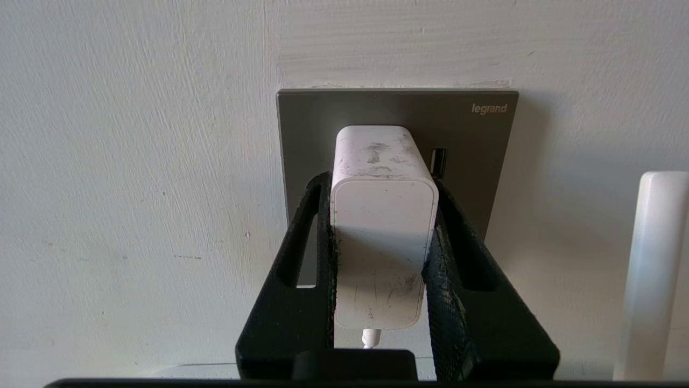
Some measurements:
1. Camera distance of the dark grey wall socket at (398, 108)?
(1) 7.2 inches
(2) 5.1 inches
(2)
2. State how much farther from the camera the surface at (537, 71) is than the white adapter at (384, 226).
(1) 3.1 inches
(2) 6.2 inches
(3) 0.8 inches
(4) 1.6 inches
(4)
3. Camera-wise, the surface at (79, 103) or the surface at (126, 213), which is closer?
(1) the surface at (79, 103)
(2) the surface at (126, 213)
(1)
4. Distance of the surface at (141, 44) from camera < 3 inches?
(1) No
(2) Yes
(1)
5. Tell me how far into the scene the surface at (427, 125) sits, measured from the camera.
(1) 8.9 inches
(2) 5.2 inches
(2)
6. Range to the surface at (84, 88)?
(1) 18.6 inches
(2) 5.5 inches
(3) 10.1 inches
(2)
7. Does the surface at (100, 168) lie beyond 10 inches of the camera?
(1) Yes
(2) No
(2)
